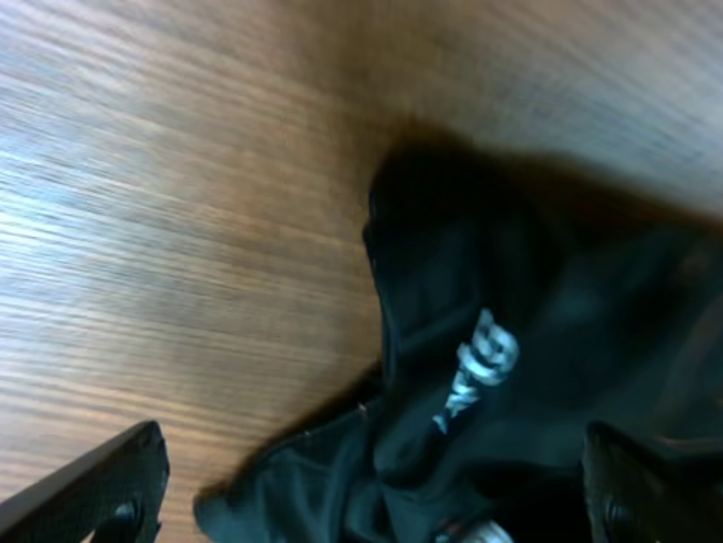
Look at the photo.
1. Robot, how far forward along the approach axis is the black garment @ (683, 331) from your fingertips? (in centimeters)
Roughly 3.0cm.
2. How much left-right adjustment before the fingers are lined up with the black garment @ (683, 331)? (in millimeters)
Should be 75mm right.
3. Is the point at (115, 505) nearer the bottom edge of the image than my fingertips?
Yes.
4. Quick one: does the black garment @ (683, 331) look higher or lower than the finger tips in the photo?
The black garment @ (683, 331) is higher in the photo.
